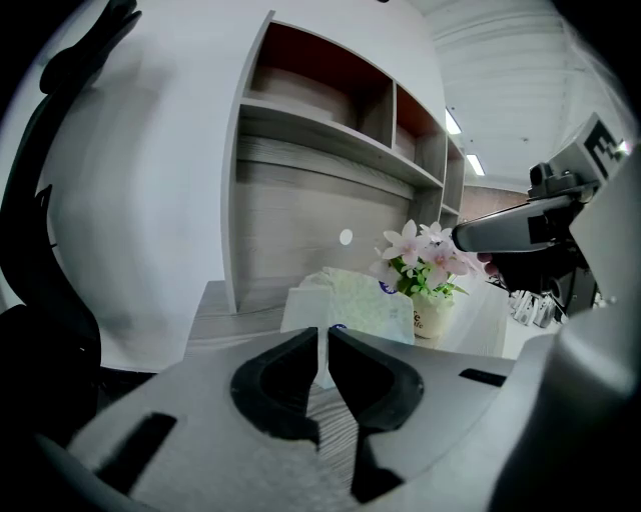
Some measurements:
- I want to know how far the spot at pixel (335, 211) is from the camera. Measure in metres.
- 0.407 metres.
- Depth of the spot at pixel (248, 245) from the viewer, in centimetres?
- 33.4 centimetres.
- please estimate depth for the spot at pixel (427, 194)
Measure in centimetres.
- 46.6 centimetres.
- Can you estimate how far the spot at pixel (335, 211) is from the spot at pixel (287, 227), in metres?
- 0.138 metres.
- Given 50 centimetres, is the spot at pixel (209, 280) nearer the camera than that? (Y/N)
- Y.
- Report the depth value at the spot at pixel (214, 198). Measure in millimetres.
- 267 millimetres.
